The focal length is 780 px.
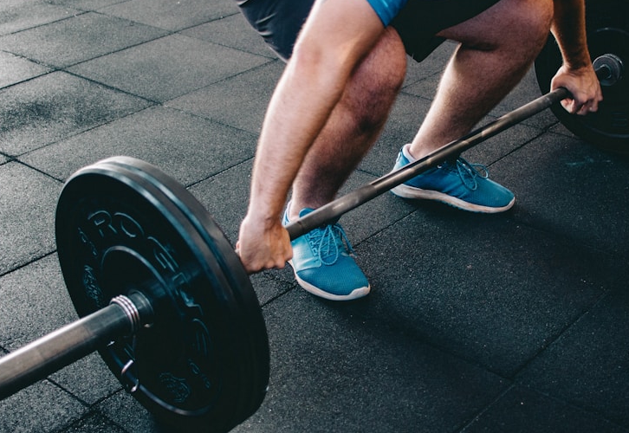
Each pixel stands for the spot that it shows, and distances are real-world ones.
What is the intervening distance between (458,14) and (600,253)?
2.37ft

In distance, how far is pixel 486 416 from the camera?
4.96 ft

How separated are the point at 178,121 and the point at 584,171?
138 centimetres

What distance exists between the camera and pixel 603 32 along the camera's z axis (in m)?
2.33

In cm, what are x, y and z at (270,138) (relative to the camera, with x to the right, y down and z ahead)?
(-7, -13, 132)

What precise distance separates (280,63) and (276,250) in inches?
81.7

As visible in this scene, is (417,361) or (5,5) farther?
(5,5)

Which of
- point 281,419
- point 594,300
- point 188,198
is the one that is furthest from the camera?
point 594,300

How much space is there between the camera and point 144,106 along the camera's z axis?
2889 millimetres

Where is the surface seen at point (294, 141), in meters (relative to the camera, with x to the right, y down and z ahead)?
(-0.03, -0.13, 1.31)

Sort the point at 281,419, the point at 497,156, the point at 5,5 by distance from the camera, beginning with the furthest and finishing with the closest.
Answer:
the point at 5,5 → the point at 497,156 → the point at 281,419

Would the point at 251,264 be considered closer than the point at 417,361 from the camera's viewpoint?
Yes

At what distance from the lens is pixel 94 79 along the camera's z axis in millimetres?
3140

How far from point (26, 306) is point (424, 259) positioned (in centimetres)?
98

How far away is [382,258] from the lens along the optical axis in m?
2.01

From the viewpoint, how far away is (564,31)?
2.05 meters

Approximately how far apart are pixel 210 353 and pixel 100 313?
0.62ft

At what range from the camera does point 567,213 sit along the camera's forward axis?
220 cm

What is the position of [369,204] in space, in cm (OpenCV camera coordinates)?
(16, -3, 227)

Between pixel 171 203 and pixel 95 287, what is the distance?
368 millimetres

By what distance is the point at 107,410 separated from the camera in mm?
1534

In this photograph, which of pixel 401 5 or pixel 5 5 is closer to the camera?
pixel 401 5

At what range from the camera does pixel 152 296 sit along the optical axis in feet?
4.25
